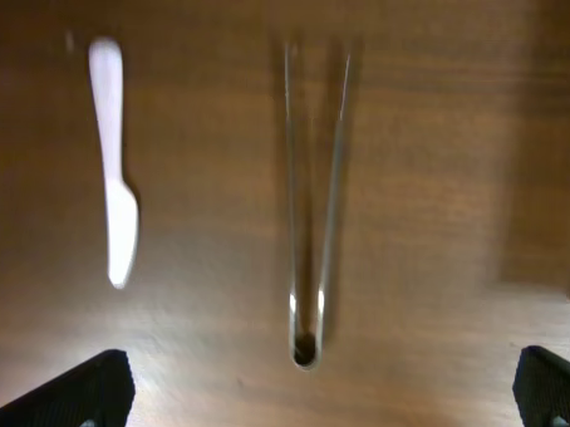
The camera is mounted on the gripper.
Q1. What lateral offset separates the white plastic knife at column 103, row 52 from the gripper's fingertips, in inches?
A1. Something like 6.1 inches to the left.

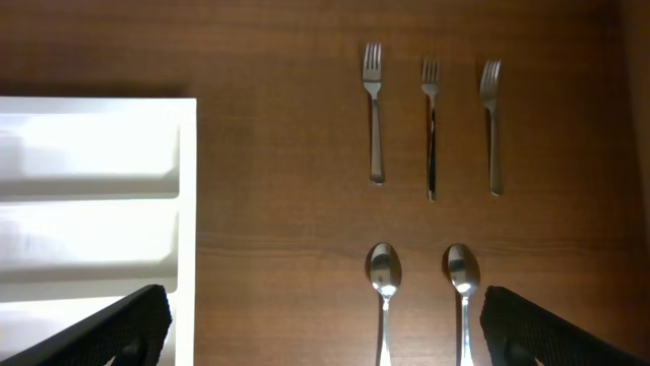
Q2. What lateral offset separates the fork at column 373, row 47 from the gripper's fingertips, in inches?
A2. Something like 2.7 inches to the right.

